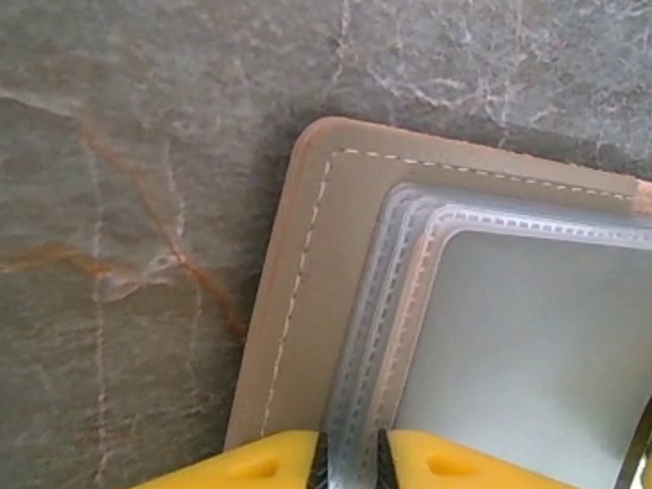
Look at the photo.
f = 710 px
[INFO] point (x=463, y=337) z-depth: 3.7 inches
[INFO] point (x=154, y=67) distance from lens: 3.0 inches
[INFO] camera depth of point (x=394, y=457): 3.3 inches
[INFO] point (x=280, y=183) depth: 3.4 inches
